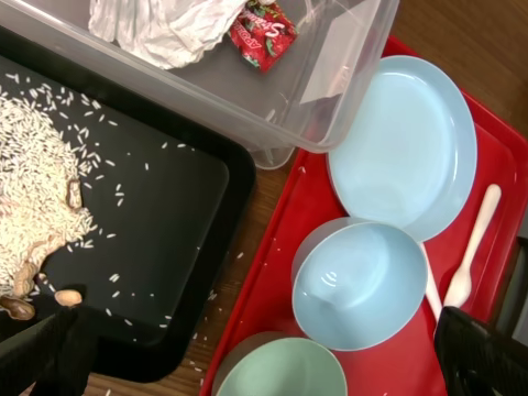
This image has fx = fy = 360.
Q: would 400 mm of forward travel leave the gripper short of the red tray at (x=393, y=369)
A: no
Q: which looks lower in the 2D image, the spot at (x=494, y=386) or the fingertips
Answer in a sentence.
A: The spot at (x=494, y=386) is lower in the 2D image.
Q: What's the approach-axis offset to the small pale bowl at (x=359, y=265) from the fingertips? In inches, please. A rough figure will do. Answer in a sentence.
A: Moving straight along its axis, the tool tip reaches the level of the small pale bowl at (x=359, y=265) after 8 in.
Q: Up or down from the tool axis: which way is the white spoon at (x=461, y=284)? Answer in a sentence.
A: In the gripper frame, pointing straight at the white spoon at (x=461, y=284) requires the gripper to move down.
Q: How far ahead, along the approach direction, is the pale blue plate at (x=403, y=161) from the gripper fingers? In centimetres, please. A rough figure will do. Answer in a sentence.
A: The forward offset of the pale blue plate at (x=403, y=161) from the gripper's fingertips along the tool axis is 28 cm.
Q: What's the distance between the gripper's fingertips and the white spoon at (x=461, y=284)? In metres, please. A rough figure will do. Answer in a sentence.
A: From the fingertips, the distance to the white spoon at (x=461, y=284) comes to 0.38 m.
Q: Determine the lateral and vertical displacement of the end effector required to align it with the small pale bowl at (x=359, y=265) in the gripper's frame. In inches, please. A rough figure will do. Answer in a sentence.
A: The alignment correction needed for the small pale bowl at (x=359, y=265) in the end effector's frame is 4 in right and 5 in down.
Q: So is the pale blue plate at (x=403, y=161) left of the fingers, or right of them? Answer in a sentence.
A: Aligning the TCP with the pale blue plate at (x=403, y=161) requires a shift to the right.
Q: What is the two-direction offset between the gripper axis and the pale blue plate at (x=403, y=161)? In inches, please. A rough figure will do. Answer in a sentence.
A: To center the pale blue plate at (x=403, y=161) on the tool axis, the gripper moves 6 in right and 2 in down.
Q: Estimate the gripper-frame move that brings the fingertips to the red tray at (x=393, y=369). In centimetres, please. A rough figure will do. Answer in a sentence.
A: In the tool frame, the offset from the fingertips to the red tray at (x=393, y=369) is 14 cm right, 26 cm down and 19 cm forward.
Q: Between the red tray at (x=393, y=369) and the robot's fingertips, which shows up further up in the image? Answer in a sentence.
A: In the image, the robot's fingertips appear further up.
